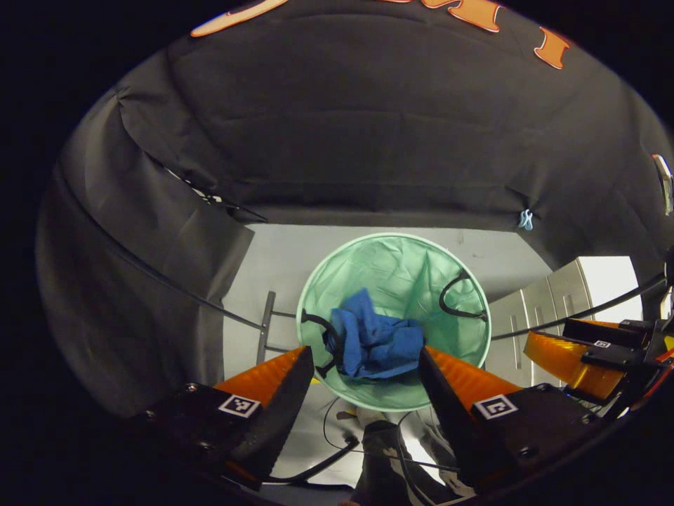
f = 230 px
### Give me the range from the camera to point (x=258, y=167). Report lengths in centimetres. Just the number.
69.4

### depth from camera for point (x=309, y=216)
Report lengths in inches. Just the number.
37.6

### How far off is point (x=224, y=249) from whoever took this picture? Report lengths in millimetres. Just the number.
905

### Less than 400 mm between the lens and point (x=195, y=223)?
No.

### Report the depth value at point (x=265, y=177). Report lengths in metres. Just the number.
0.740

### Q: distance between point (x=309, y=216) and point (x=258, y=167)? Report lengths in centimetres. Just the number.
34.2

